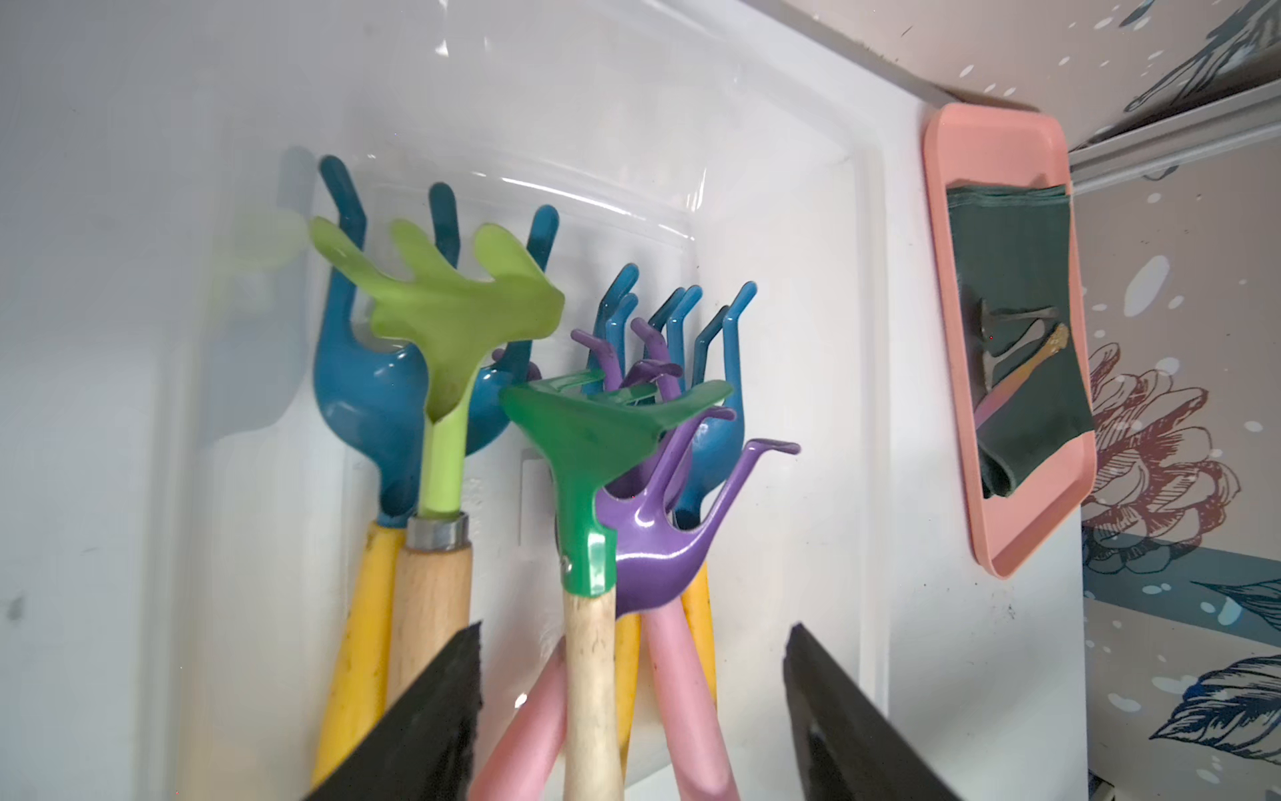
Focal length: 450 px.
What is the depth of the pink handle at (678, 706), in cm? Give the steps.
Actual size ~ 2.2 cm
Endpoints: (660, 712), (711, 698)
Size in the image = sqrt((711 - 660)**2 + (712 - 698)**2) = 53 px
Distance = focal length * actual size / size in the image = 450 * 2.2 / 53 = 18.7 cm
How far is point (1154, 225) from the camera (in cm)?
52.0
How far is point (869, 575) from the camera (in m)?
0.320
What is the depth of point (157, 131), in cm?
14.1
